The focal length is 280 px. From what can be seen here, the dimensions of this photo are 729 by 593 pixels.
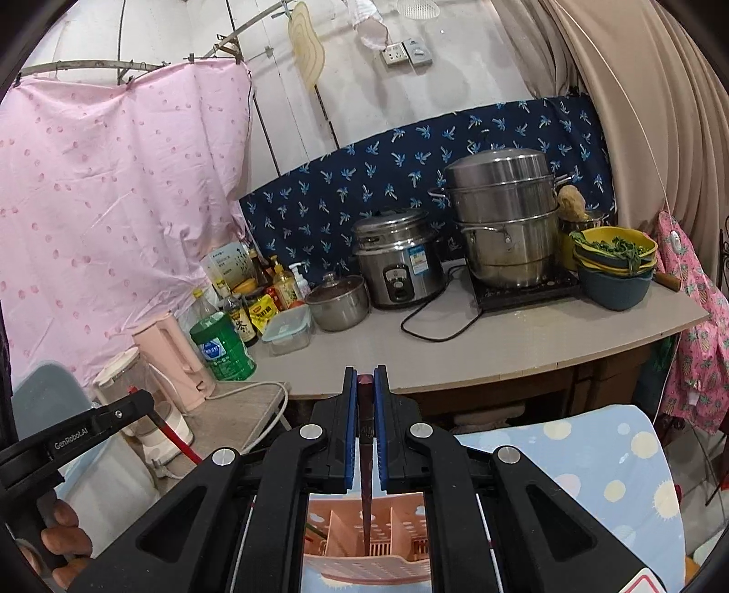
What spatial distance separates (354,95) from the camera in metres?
0.87

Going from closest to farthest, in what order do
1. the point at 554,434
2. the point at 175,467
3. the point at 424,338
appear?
the point at 554,434 < the point at 175,467 < the point at 424,338

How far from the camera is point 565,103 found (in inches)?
23.16

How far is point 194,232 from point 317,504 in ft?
3.16

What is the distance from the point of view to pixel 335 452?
2.74 inches

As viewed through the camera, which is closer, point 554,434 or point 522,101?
point 554,434

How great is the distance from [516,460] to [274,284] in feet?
3.30

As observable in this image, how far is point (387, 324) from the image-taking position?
2.517 feet

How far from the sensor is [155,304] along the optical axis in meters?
0.67

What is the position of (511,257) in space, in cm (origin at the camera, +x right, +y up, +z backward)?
(32.9, 11.0, -57.4)

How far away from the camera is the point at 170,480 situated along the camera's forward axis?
0.37m

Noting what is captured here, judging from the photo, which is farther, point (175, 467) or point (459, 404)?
point (459, 404)

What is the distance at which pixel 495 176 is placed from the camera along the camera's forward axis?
50.9cm

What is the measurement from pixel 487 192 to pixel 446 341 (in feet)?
1.12

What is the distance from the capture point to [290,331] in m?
0.76

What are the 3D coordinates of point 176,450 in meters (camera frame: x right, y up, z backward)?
(-0.396, -0.299, -0.433)

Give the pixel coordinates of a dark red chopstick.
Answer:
(366, 461)

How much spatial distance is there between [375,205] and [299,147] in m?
0.43
